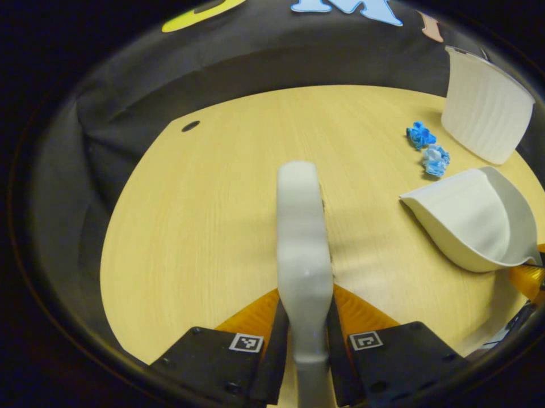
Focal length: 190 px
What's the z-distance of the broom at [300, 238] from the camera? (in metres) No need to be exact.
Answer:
roughly 0.11 metres
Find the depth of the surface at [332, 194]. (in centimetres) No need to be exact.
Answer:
roughly 20 centimetres
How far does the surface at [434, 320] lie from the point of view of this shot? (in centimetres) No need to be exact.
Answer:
roughly 8 centimetres
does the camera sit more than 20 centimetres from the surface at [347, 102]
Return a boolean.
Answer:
true
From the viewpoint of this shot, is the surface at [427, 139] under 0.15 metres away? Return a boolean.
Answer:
false
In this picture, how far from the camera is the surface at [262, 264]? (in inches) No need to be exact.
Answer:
roughly 7 inches
